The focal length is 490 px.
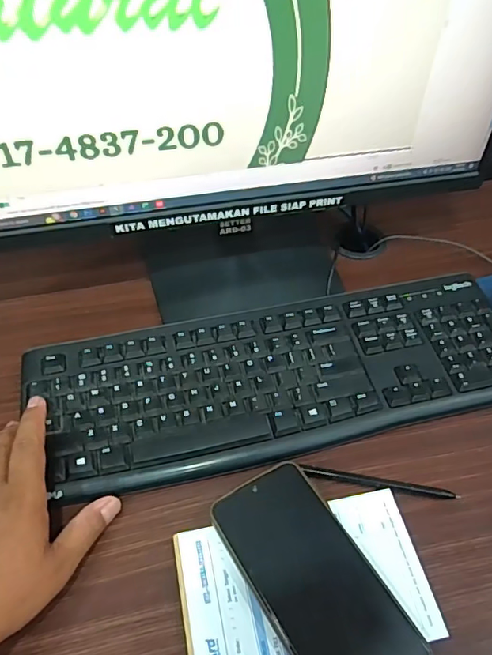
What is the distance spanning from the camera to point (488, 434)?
0.400 meters

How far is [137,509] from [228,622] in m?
0.107

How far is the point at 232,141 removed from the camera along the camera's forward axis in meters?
0.430

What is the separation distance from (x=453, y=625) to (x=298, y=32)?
16.93 inches

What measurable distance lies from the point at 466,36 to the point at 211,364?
33.4cm

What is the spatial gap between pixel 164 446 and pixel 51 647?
0.502ft

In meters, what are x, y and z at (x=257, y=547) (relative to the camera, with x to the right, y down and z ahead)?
(0.008, 0.153, 0.324)

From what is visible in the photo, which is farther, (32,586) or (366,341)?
(366,341)

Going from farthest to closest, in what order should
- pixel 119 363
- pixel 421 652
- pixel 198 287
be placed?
pixel 198 287 > pixel 119 363 > pixel 421 652

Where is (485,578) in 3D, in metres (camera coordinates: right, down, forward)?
(0.171, 0.180, 0.326)

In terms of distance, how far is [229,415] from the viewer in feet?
1.305

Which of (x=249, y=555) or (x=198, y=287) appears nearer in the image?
(x=249, y=555)

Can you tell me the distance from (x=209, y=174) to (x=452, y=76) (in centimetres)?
22.0

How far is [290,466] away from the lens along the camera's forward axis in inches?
14.39

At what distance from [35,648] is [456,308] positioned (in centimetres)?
44.2

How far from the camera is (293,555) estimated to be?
321mm

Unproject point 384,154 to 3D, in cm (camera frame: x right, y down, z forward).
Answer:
(12.7, -15.6, 47.0)

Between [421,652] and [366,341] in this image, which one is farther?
[366,341]

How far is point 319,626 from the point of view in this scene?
0.294 metres

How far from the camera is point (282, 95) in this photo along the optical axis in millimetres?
413

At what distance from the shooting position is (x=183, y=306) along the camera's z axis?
50.0 centimetres

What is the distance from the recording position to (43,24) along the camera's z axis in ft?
1.131

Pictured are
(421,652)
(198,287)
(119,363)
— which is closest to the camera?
(421,652)
